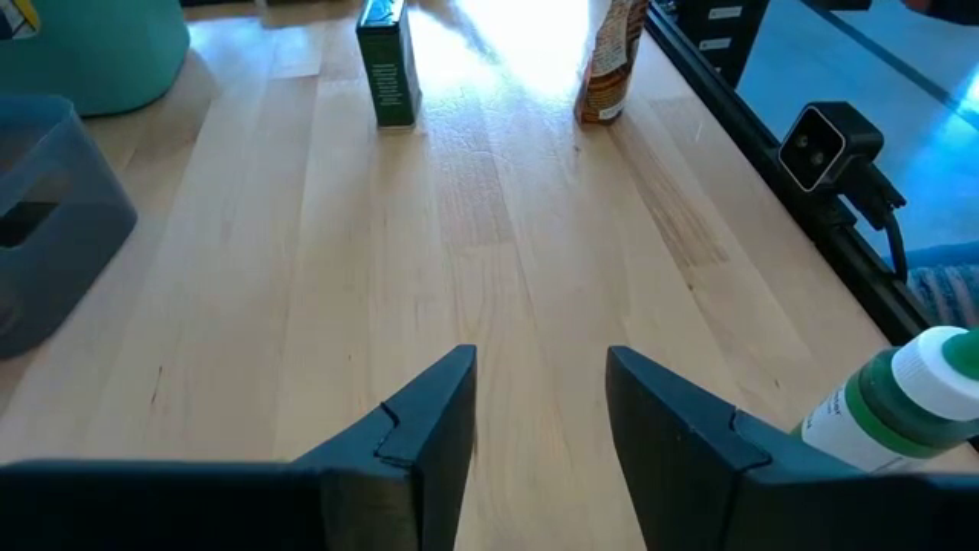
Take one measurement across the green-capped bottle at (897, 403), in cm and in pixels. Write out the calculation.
Physical size ~ 3.7 cm
Opposite edges: (875, 357), (924, 459)
Size in pixels = sqrt((924 - 875)**2 + (459 - 357)**2) = 113 px
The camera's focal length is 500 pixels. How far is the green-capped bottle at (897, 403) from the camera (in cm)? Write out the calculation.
Distance = focal length * physical size / size in pixels = 500 * 3.7 / 113 = 16.4 cm
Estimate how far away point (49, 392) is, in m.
0.261
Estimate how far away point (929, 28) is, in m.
2.187
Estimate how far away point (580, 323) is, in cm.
28.1
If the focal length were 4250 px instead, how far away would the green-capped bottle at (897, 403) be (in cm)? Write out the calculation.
Distance = focal length * physical size / size in pixels = 4250 * 3.7 / 113 = 139.2 cm
